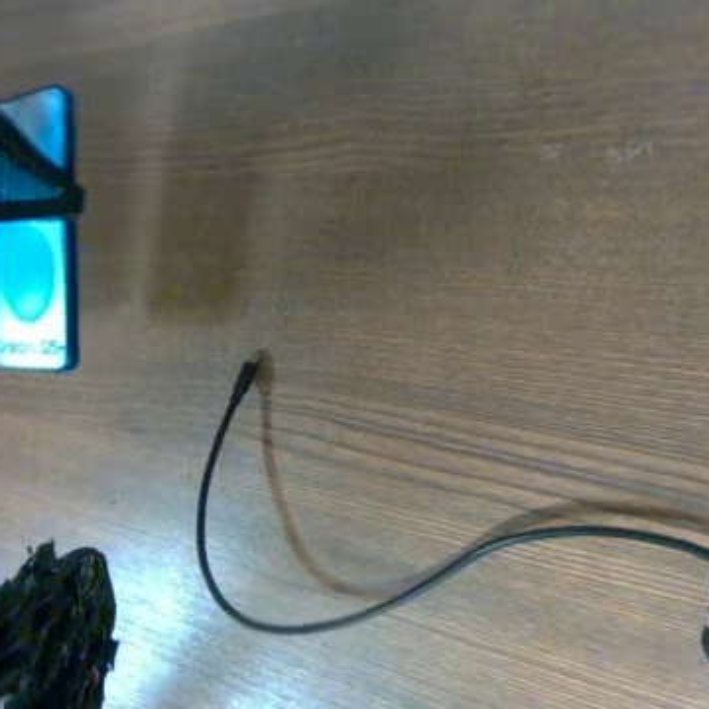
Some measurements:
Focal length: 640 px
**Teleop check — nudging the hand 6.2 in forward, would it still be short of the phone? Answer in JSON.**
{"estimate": true}

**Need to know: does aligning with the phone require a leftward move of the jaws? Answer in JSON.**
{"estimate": true}

